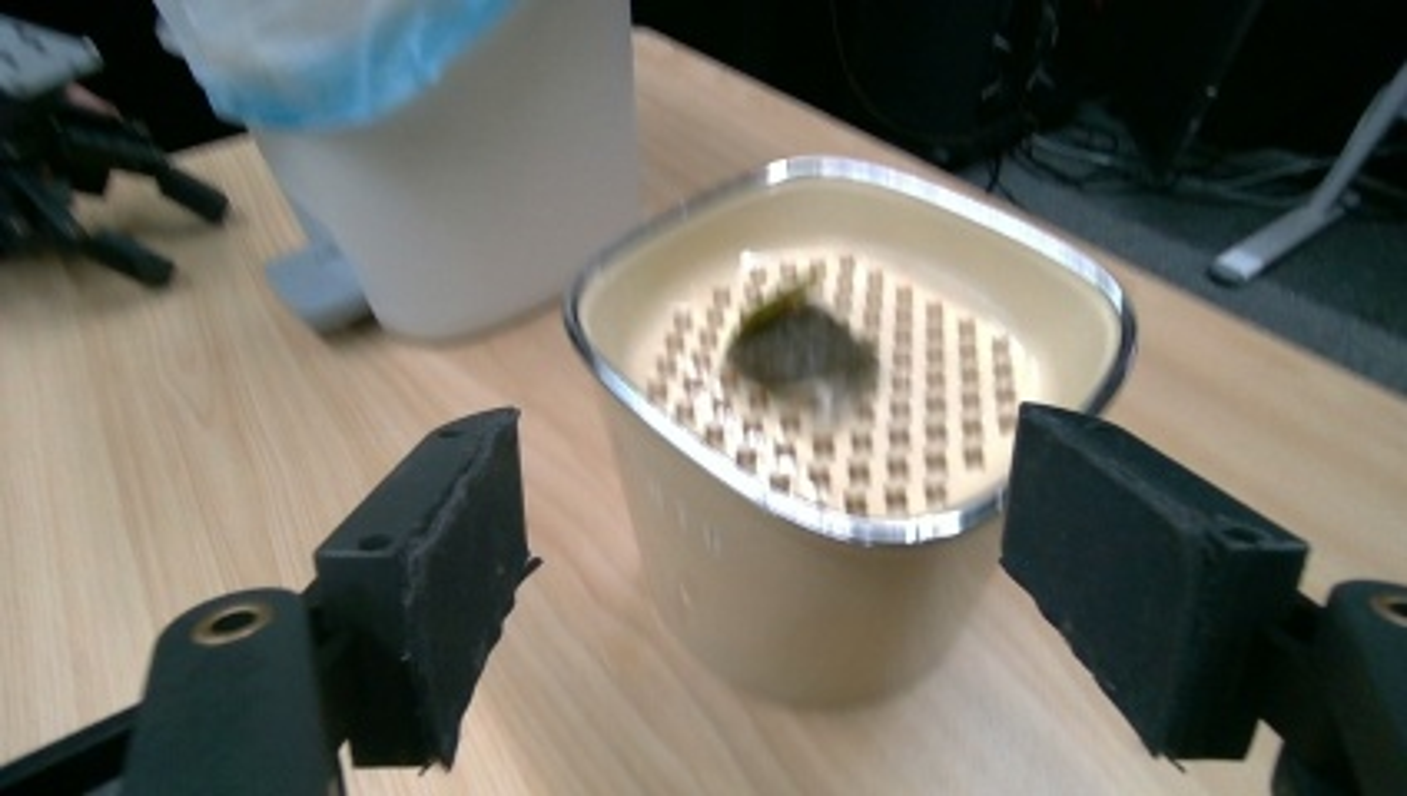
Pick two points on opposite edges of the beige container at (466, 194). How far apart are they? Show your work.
Physical size ≈ 16.2 cm
Opposite edges: (341, 245), (633, 103)
Size in the image = sqrt((633 - 341)^2 + (245 - 103)^2) = 325 px
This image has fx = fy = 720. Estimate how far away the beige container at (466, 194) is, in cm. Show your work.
Distance = focal length * physical size / size in the image = 720 * 16.2 / 325 = 35.9 cm
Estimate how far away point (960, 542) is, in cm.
17.3
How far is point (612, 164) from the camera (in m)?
0.385
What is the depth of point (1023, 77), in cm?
173.6
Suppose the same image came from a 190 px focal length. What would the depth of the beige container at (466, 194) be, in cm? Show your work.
Distance = focal length * physical size / size in the image = 190 * 16.2 / 325 = 9.5 cm
